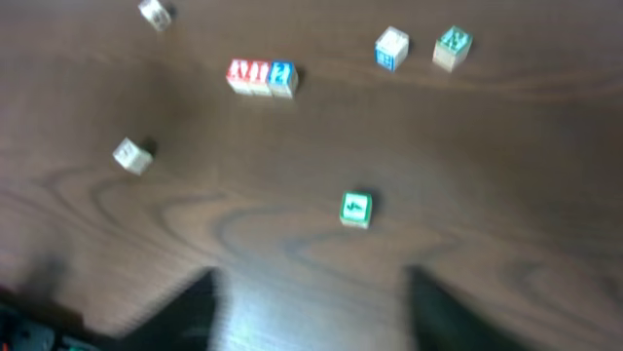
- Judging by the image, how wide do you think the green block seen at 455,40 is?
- 3.1 centimeters
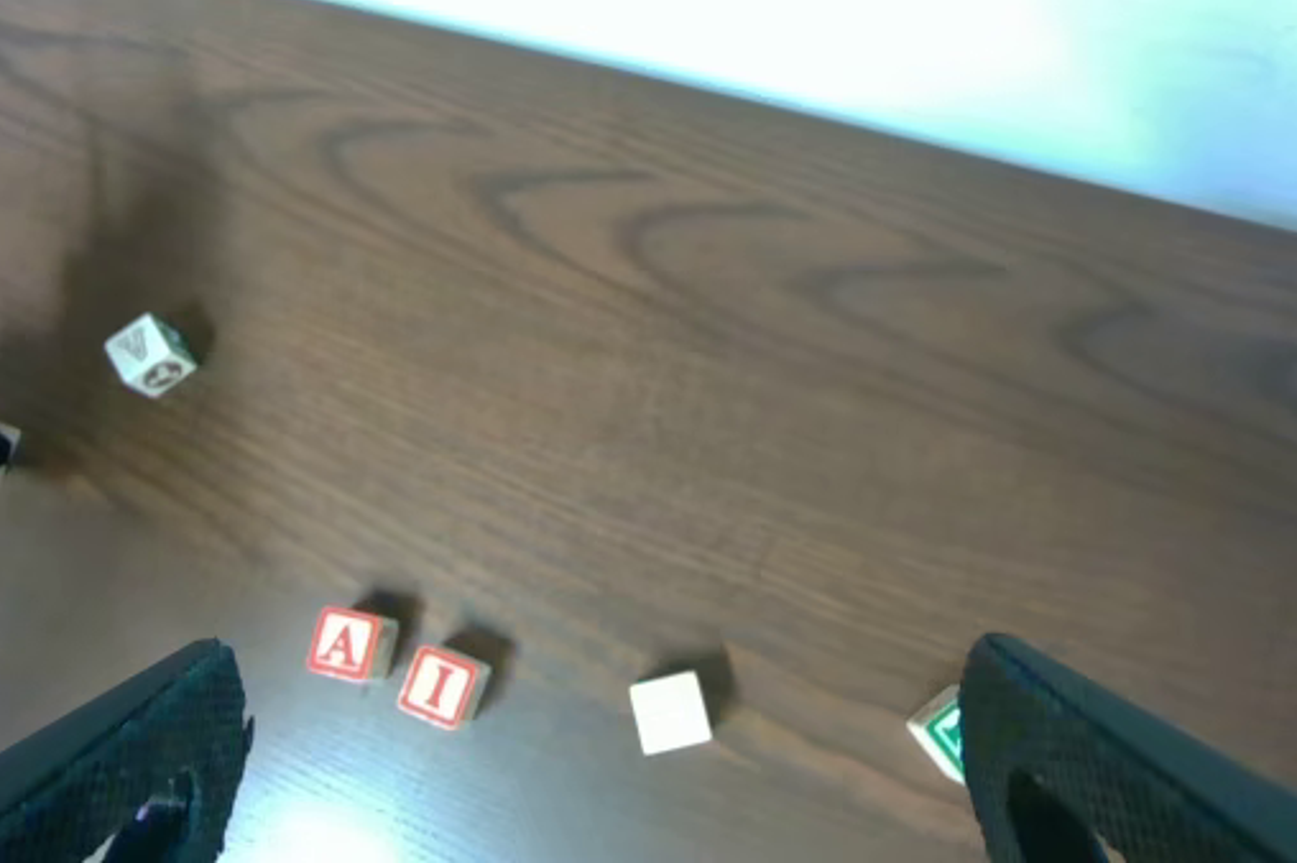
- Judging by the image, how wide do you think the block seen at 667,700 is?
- 3.1 centimeters
